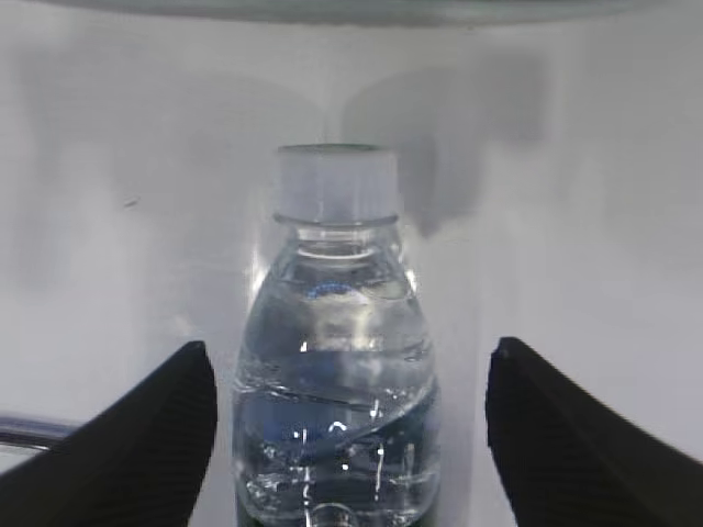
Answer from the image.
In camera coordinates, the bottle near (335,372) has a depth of 0.14 metres.
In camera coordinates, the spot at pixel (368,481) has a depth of 0.14 metres.
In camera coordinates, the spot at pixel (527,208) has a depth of 0.17 metres.
